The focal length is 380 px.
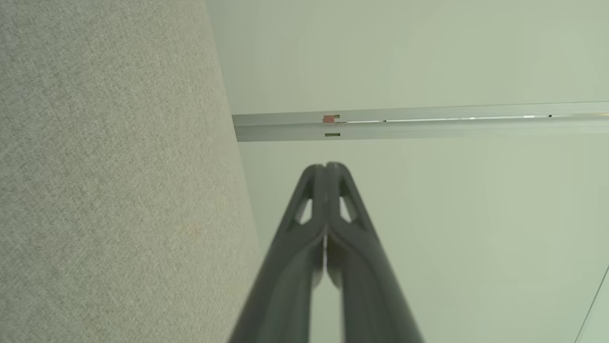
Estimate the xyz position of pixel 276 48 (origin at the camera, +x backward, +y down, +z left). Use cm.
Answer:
(-73.7, -24.5, 5.6)

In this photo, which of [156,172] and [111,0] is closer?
[111,0]

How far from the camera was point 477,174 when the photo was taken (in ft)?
2.765

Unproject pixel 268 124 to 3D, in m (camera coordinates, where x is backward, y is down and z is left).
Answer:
(-0.840, -0.107, 0.080)

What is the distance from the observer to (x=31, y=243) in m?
0.180

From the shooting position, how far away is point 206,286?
37.8cm

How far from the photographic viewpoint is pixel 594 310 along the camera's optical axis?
1023 mm

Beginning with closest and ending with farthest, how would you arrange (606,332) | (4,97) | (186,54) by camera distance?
1. (4,97)
2. (186,54)
3. (606,332)

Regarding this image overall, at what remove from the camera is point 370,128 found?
32.06 inches

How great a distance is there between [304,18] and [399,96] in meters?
0.248

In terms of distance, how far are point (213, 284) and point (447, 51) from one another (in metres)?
0.590

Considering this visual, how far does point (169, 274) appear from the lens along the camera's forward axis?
0.304m

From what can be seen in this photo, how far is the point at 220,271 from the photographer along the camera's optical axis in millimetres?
416

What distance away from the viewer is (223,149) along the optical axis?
16.97 inches

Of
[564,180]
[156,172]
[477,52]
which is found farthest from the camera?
[564,180]

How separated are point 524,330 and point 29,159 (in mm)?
1315

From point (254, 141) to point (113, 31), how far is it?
64.0cm

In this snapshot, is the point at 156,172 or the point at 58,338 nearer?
the point at 58,338

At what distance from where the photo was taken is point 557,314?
1060mm

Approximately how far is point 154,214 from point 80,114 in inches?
3.87

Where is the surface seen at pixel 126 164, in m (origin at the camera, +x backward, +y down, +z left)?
(-0.246, -0.005, 0.116)

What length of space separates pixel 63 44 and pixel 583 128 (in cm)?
88.3
